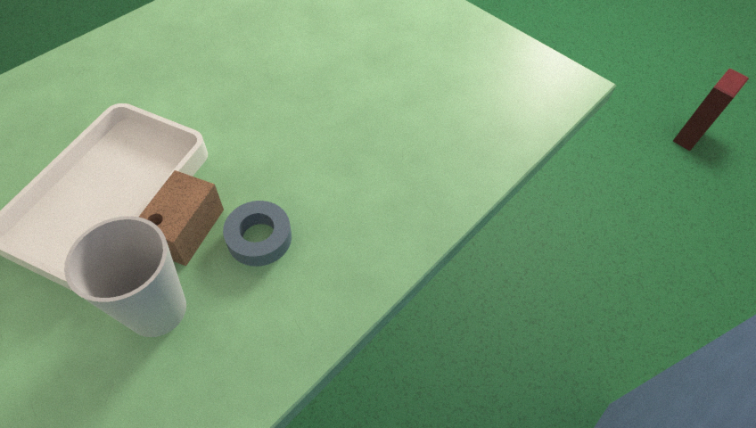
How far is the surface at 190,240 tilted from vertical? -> 0°
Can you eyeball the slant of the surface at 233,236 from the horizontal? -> 0°
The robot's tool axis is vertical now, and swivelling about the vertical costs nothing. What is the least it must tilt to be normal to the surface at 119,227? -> 83°
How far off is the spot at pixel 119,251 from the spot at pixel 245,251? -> 10.3 cm
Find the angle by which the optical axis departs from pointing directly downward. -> 34°
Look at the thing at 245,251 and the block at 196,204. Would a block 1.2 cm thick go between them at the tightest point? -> Yes
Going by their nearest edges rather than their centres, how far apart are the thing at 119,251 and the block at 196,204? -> 1.7 cm
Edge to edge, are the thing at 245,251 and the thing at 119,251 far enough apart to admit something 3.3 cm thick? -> Yes
